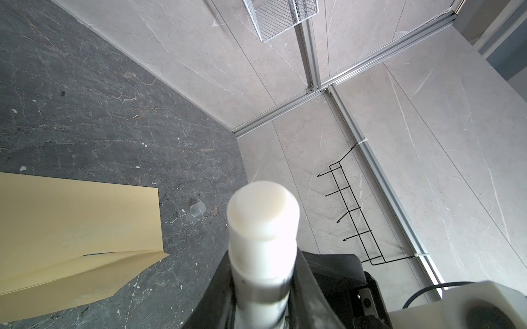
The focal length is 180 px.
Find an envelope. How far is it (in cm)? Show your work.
Pixel: (81, 238)
Edges: (83, 181), (83, 304)
Span in pixels = 304 - 181 = 123 px
Physical span ≈ 14.3 cm
Depth = focal length * physical span / span in pixels = 180 * 14.3 / 123 = 20.9 cm
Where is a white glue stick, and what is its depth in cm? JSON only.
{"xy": [262, 208], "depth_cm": 5.6}
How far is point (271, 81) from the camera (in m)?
0.70
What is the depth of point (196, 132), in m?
0.57
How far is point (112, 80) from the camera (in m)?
0.36
